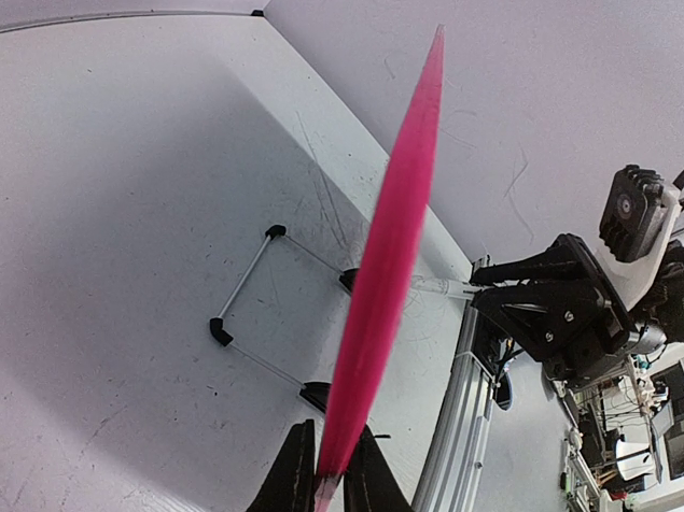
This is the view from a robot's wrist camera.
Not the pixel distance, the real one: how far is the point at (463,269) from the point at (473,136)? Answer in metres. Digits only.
0.269
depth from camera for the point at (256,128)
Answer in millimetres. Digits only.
462
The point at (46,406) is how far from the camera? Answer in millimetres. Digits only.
172
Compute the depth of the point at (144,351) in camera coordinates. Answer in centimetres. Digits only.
24.2
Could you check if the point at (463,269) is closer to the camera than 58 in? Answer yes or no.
Yes.
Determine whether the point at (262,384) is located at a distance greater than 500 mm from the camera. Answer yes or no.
No.
